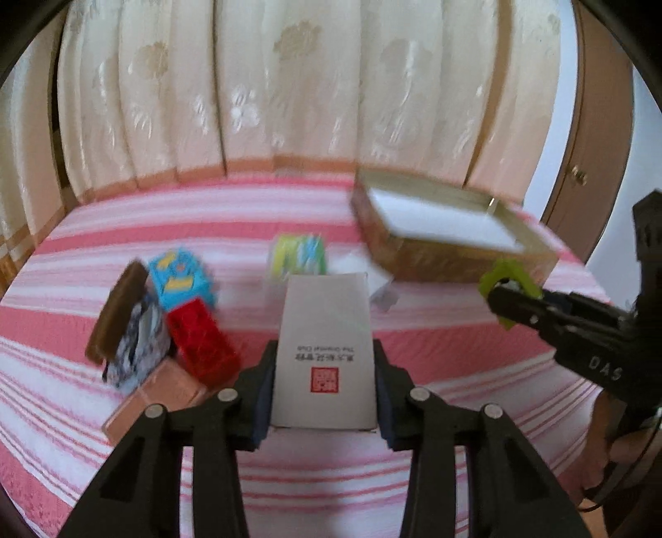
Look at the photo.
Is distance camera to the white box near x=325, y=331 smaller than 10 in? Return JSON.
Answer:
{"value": true}
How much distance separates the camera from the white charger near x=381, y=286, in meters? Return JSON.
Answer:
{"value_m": 0.209}
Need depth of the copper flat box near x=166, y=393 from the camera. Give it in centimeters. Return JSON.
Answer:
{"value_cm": 12.2}
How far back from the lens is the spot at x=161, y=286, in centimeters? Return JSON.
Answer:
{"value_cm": 16.7}
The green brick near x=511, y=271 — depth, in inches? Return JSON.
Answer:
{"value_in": 5.2}
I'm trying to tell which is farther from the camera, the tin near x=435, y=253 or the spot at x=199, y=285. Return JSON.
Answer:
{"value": "tin near x=435, y=253"}
